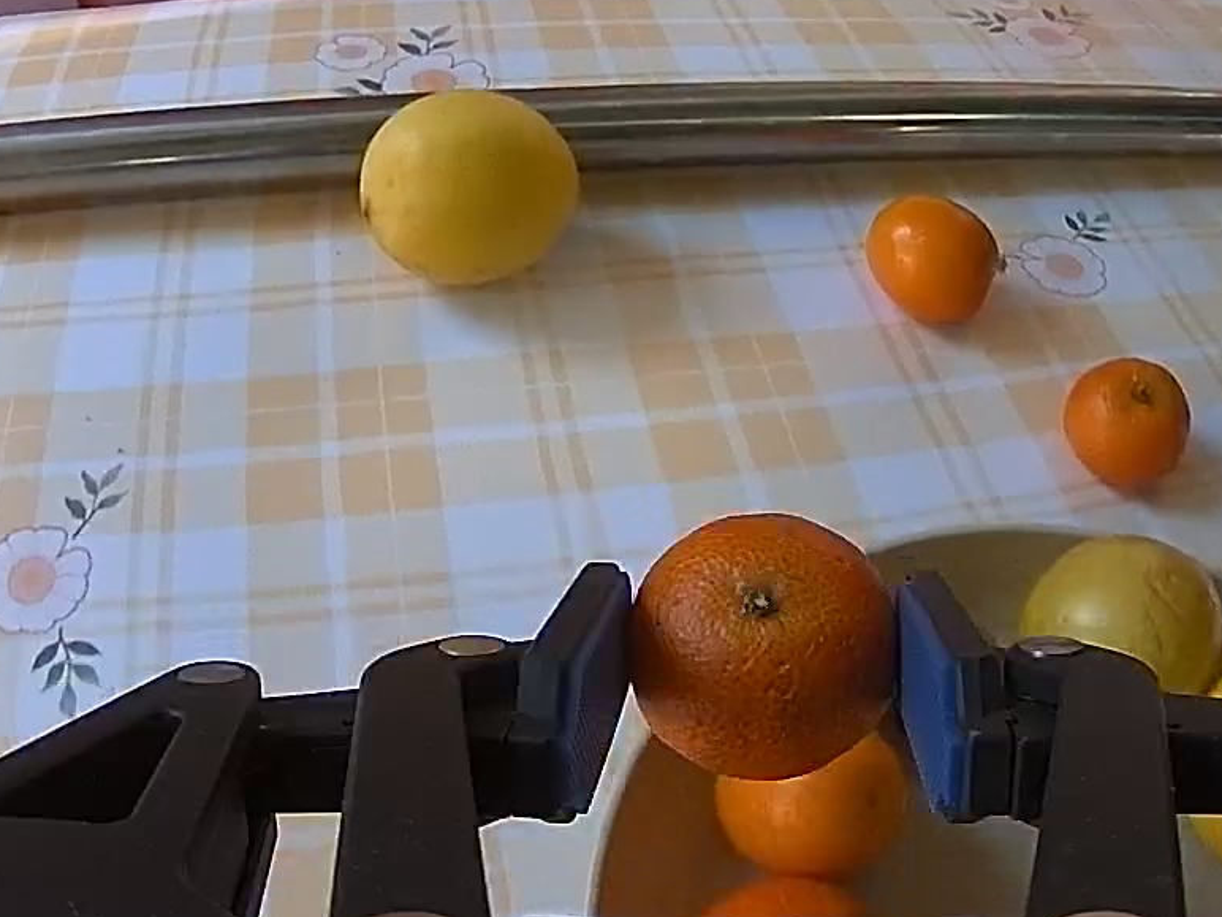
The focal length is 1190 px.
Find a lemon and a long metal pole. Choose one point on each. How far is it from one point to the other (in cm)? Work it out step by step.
Lemon: pixel (464, 189), depth: about 30.7 cm
Long metal pole: pixel (271, 146), depth: about 33.9 cm
Offset in the image plane: about 7.3 cm
Depth offset = 33.9 - 30.7 = 3.2 cm
Total distance = sqrt(offset in the image plane^2 + depth offset^2) = sqrt(7.3^2 + 3.2^2) = 8.0 cm
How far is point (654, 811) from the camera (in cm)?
20.6
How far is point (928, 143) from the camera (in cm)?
40.2
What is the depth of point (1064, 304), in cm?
37.2
